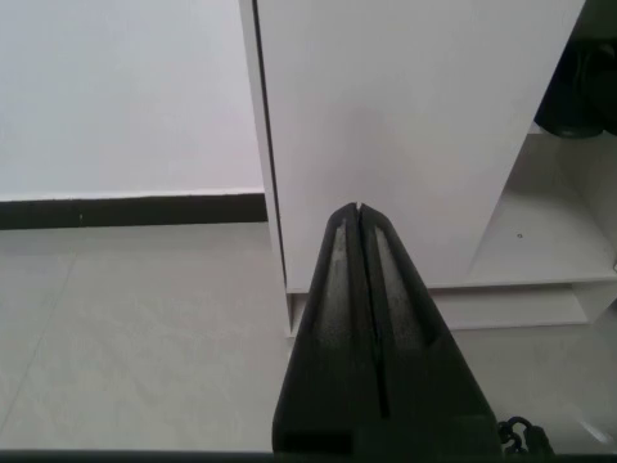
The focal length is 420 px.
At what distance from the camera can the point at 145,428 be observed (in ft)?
1.674

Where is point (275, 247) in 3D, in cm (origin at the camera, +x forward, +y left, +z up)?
(42.5, 3.3, -1.6)

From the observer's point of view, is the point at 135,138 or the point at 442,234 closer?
the point at 442,234

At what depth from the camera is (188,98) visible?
555mm

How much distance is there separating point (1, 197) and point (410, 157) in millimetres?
645

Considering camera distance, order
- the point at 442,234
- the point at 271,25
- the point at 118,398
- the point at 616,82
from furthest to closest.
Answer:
1. the point at 118,398
2. the point at 442,234
3. the point at 616,82
4. the point at 271,25

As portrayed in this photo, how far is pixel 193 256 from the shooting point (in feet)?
2.200

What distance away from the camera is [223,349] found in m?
0.575

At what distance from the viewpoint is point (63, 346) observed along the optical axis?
580 mm

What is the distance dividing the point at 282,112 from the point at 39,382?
0.499 m

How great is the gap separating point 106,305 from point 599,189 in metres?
0.701

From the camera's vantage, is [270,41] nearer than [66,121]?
Yes

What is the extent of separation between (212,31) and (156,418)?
0.474 m

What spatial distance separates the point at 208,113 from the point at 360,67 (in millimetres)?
334

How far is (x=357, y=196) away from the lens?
0.376 m

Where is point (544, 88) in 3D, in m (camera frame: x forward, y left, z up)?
(0.302, -0.175, 0.107)

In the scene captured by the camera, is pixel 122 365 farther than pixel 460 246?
Yes

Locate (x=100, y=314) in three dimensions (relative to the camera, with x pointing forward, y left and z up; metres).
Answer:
(0.609, 0.300, -0.120)

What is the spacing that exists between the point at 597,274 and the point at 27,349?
751mm

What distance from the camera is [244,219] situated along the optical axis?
2.291 ft

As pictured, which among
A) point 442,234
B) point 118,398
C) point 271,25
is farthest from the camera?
point 118,398

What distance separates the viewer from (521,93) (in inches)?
12.02

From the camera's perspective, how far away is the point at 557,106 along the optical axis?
0.382 meters
